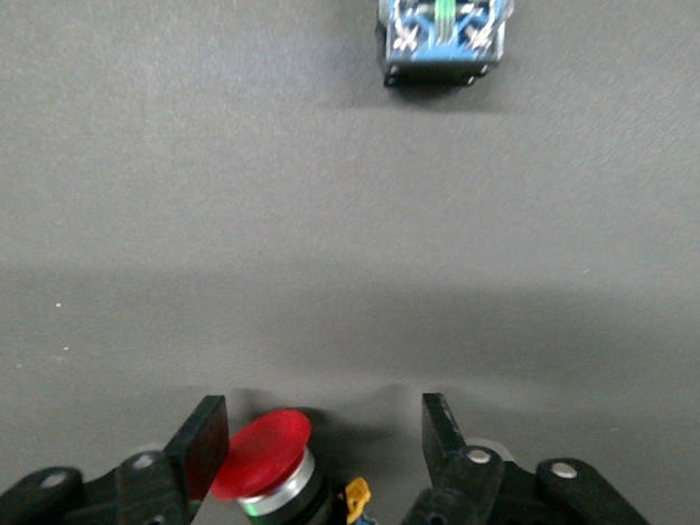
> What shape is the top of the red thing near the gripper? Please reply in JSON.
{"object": "red button top", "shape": "round"}
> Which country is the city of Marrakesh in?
Marrakesh is in Morocco.
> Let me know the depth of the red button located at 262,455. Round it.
Around 6 inches
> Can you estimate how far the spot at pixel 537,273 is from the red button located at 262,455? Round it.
Around 5 inches
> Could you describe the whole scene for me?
A plain grey surface fills most of the view, with soft shadows across it and a few tiny pale specks. Two black gripper fingers reach in from the bottom edge, with a red mushroom-shaped button on a silver and black base between them. At the top edge is part of a blue, boxy component with metal screws and a green strip.
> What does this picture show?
It shows a robot's black gripper fingers around a red mushroom-head button on a grey surface, with a blue electrical-looking component at the top edge.
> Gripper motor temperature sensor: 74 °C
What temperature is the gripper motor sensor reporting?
The gripper motor temperature sensor reads 74 °C.
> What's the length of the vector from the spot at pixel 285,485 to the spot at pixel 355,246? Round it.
Around 3 inches
